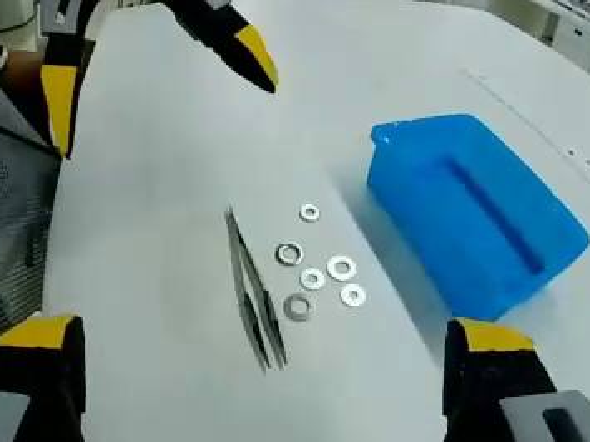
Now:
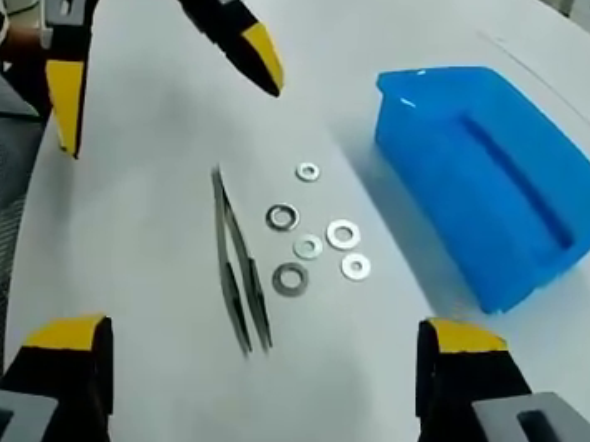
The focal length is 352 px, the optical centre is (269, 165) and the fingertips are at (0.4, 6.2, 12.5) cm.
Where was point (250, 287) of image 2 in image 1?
[265, 314]
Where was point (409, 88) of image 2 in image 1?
[399, 138]
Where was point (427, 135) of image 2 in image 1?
[415, 178]
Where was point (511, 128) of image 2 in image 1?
[489, 170]
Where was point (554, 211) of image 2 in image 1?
[526, 242]
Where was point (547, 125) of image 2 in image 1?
[522, 168]
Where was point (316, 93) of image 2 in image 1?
[315, 135]
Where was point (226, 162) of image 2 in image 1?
[237, 202]
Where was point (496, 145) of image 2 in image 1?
[475, 184]
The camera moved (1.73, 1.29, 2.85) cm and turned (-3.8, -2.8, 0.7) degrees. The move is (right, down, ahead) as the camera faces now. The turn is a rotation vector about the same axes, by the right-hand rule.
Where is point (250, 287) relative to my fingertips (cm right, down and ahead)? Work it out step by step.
In image 1: (265, 314)
Lens distortion: small
With the camera's turn undone = (265, 314) rotated by (3.8, 2.8, -0.7) degrees = (284, 287)
Parallax in x = 284 - 250 = 34 px
Pixels from centre = 284 - 269 = 15 px
Depth = (focal length * move right - pixels from centre * move ahead) / parallax = (352 * 1.73 - 15 * 2.85) / 34 = (608.96 - 42.75) / 34 = 566.21 / 34 = 16.7 cm
Right of the camera: about -1.0 cm
Down from the camera: about 6.0 cm
From the fingertips = (right, down, depth) - fingertips = (-1.0, 6.0, 16.7) - (0.4, 6.2, 12.5) = (-1.4, -0.2, 4.2) cm
Between the fingers? no
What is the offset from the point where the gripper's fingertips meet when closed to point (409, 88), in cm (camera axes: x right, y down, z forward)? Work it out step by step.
In image 1: (399, 138)
Lens distortion: too large to triangulate
Depth: about 23.0 cm
Right of the camera: about 9.8 cm
Down from the camera: about -5.4 cm
From the fingertips = (right, down, depth) - fingertips = (9.8, -5.4, 23.0) - (0.4, 6.2, 12.5) = (9.4, -11.6, 10.5) cm
Between the fingers? no
